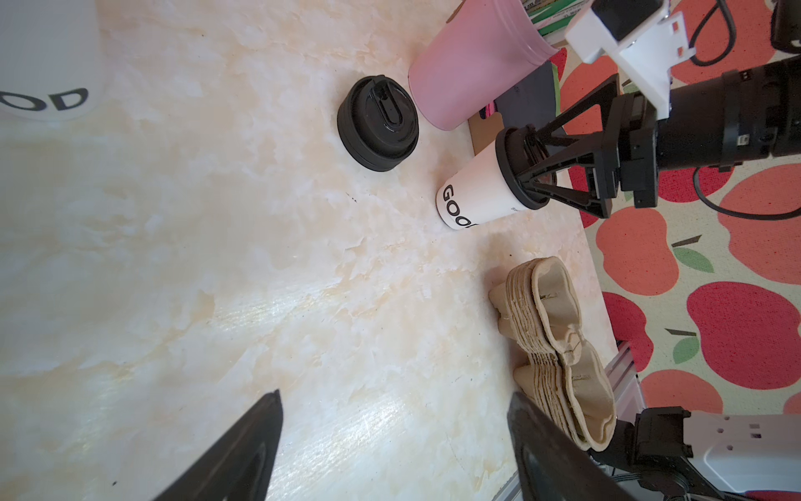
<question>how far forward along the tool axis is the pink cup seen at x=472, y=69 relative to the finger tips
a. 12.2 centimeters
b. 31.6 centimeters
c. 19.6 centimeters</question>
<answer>b</answer>
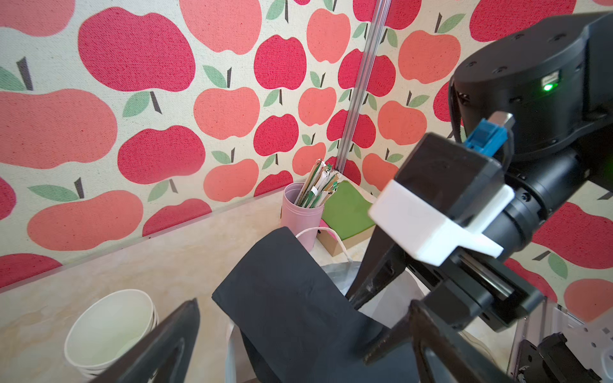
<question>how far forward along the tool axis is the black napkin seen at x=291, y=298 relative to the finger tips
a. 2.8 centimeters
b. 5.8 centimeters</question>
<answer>b</answer>
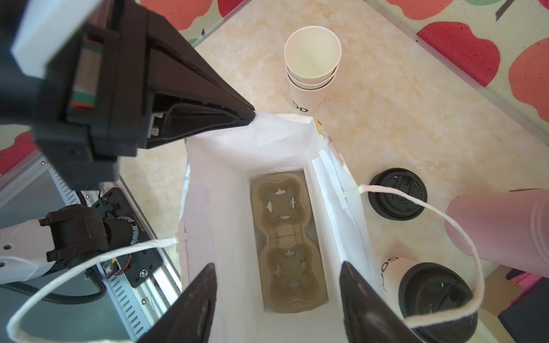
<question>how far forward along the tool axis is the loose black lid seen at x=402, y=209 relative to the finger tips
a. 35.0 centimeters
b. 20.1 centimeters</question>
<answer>b</answer>
